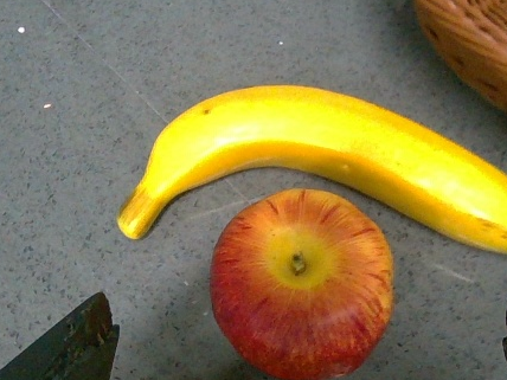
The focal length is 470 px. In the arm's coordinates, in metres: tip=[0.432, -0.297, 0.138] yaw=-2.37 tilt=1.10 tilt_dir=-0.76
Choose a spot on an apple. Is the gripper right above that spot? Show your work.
Apple: pixel (302, 265)
Spot straight below the gripper: (297, 362)
Offset right in the picture ~ 0.002 m
Offset up in the picture ~ 0.031 m
Picture right, in the arm's axes = (cos(yaw), sin(yaw)) = (cos(-2.37), sin(-2.37)) = (-0.717, -0.697)
Picture up, in the arm's axes = (-sin(yaw), cos(yaw)) = (0.697, -0.717)
Move = offset right * picture right + offset up * picture up = 0.002 * (-0.717, -0.697) + 0.031 * (0.697, -0.717) = (0.020, -0.024) m
New position = tip + move = (0.432, -0.297) + (0.020, -0.024) = (0.452, -0.321) m
Distance to move = sqrt(0.020**2 + (-0.024)**2) = 0.031 m
Lined up (within 0.02 m)? 0.031 >= 0.02, so no
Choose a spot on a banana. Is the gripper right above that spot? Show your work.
Banana: pixel (340, 137)
Spot straight below the gripper: (297, 362)
Offset right in the picture ~ 0.023 m
Offset up in the picture ~ 0.104 m
Picture right, in the arm's axes = (cos(yaw), sin(yaw)) = (cos(-2.37), sin(-2.37)) = (-0.717, -0.697)
Picture up, in the arm's axes = (-sin(yaw), cos(yaw)) = (0.697, -0.717)
Move = offset right * picture right + offset up * picture up = 0.023 * (-0.717, -0.697) + 0.104 * (0.697, -0.717) = (0.056, -0.091) m
New position = tip + move = (0.432, -0.297) + (0.056, -0.091) = (0.488, -0.388) m
Distance to move = sqrt(0.056**2 + (-0.091)**2) = 0.107 m
Lined up (within 0.02 m)? 0.107 >= 0.02, so no
